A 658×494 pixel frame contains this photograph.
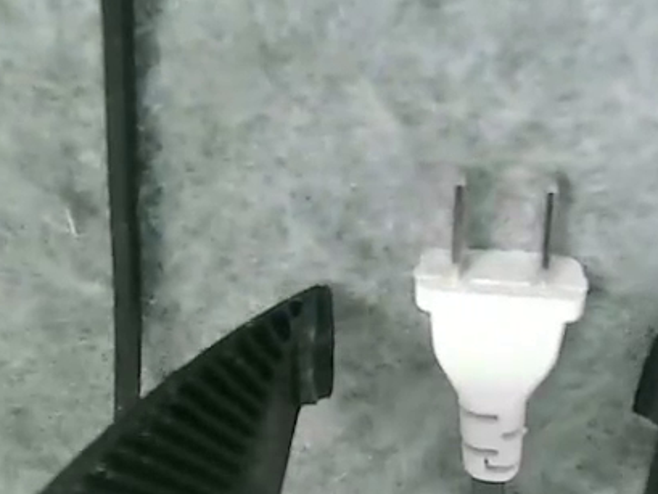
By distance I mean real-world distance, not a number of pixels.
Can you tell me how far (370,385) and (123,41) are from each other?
68 mm

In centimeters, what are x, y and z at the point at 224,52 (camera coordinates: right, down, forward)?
(-1.5, -2.7, 10.1)

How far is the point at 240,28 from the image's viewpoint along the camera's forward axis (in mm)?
99

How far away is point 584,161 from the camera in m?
0.098

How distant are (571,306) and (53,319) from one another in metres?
0.089

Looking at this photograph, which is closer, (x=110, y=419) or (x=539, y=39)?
(x=539, y=39)

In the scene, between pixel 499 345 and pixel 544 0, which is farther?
pixel 499 345

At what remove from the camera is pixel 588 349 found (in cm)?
11.3

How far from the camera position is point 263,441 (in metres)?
0.099

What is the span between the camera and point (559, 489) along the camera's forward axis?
0.129m

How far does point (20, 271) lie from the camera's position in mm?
130

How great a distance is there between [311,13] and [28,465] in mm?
112

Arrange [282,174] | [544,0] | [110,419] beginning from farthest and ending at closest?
[110,419] > [282,174] > [544,0]

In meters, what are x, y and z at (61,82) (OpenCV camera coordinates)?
(-0.039, -0.024, 0.109)

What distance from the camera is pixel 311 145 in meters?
0.106

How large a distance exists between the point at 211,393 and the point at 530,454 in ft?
0.194

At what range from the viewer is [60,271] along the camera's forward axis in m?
0.128

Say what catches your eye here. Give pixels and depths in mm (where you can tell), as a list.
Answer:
- black cable (110,115)
- white two-prong plug (497,298): 106 mm
